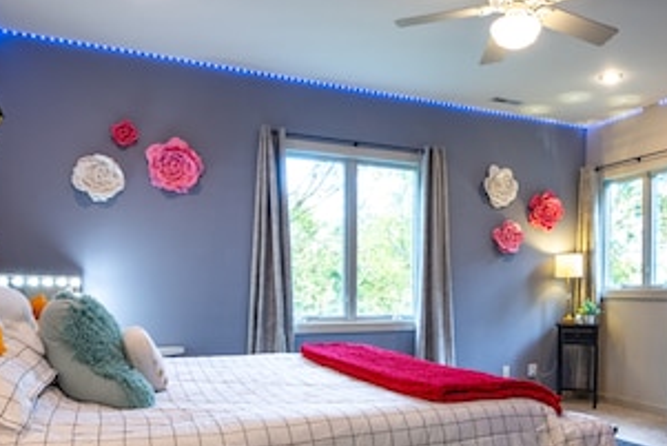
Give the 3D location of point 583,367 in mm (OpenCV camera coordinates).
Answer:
(2359, 1353, 5575)

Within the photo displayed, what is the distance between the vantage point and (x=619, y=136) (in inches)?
225

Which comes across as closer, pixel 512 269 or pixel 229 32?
pixel 229 32

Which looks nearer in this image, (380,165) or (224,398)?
(224,398)

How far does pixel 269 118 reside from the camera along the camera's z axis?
4.98 meters

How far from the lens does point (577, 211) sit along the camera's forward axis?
5990 millimetres

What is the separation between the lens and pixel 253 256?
4771 mm

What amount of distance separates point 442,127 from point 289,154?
56.1 inches

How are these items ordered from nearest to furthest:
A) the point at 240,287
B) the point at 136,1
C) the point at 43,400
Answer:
1. the point at 43,400
2. the point at 136,1
3. the point at 240,287

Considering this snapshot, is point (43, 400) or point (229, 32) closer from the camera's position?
point (43, 400)

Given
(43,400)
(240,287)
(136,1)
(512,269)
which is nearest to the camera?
(43,400)

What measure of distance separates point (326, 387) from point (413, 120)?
3524 mm

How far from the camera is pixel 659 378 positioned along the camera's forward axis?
5032 mm

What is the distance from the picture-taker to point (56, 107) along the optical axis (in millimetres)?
4441

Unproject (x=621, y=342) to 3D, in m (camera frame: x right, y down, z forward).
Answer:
(2.66, 1.10, 5.46)

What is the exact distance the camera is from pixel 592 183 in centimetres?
589

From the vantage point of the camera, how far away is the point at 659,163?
5259 millimetres

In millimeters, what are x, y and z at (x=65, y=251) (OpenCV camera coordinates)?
(-1761, 219, 4388)

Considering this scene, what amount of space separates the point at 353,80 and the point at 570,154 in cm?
240

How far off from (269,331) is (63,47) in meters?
2.34

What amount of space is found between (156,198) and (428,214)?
2.18 metres

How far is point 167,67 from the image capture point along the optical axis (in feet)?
15.5

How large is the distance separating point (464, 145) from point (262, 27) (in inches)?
89.3
